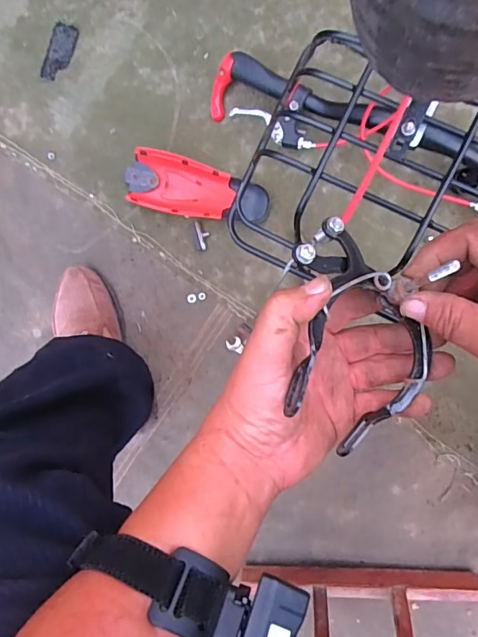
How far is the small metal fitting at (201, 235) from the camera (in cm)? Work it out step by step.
Endpoints: (199, 221), (204, 251)
Actual size: about 4.4 cm
Apparent size = sqrt((204 - 199)^2 + (251 - 221)^2) = 30 px
Focal length: about 480 px
Distance from the camera = focal length * actual size / apparent size = 480 * 4.4 / 30 = 70.4 cm
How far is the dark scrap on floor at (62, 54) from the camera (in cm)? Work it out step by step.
Endpoints: (68, 24), (51, 81)
Actual size: about 8.8 cm
Apparent size = sqrt((68 - 51)^2 + (81 - 24)^2) = 59 px
Distance from the camera = focal length * actual size / apparent size = 480 * 8.8 / 59 = 71.6 cm
